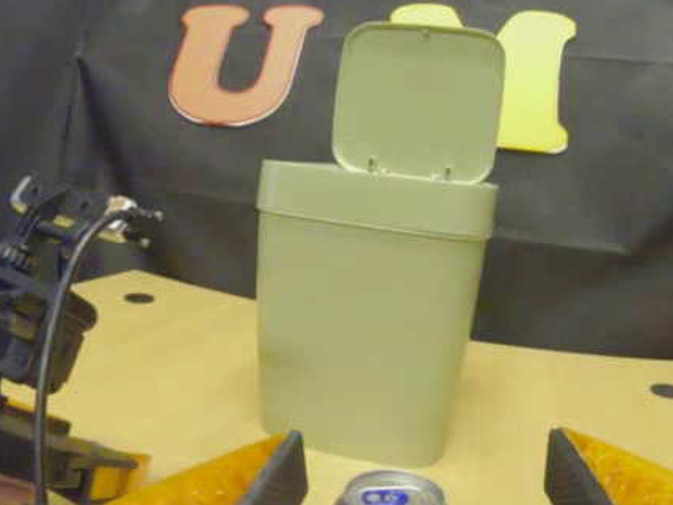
closer: the surface at (574, 83) or the bin located at (364, 316) = the bin located at (364, 316)
distance from camera to the surface at (444, 47) = 514 millimetres
estimated depth of the surface at (336, 63) = 911 millimetres
distance camera to the surface at (156, 77) = 995 millimetres
foreground pick, the surface at (609, 99) vs the surface at (372, 323) = the surface at (372, 323)
